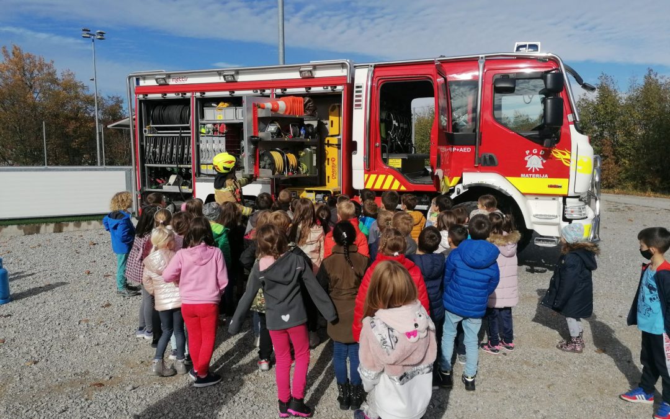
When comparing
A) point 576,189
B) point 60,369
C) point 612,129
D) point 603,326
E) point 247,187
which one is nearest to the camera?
point 60,369

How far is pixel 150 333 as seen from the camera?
17.0 ft

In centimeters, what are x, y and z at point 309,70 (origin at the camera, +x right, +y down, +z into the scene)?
(-41, -222, 777)

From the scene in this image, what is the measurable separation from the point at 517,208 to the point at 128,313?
18.4 ft

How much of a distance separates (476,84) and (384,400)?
567cm

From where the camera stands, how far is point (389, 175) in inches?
299

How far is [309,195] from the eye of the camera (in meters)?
8.05

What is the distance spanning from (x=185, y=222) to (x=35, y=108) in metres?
34.1

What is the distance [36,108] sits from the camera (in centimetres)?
3238

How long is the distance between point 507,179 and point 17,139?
32407 mm

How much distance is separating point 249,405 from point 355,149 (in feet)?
15.4

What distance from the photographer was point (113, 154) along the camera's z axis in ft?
116

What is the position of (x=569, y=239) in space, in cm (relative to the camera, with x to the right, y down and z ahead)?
(221, 29, 461)

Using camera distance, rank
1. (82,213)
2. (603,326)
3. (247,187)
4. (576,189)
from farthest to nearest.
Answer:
(82,213)
(247,187)
(576,189)
(603,326)

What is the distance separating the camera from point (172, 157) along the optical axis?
913 cm

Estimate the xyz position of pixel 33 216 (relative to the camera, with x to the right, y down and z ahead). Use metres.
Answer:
(-7.39, 0.17, 11.93)

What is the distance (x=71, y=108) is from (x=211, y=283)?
117ft

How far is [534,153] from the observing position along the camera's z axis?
7016 mm

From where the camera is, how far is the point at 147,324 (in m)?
5.05

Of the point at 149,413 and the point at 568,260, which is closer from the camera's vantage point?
the point at 149,413

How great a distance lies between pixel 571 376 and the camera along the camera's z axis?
4398mm

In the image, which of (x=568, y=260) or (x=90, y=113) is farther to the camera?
(x=90, y=113)

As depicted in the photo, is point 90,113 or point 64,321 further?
point 90,113
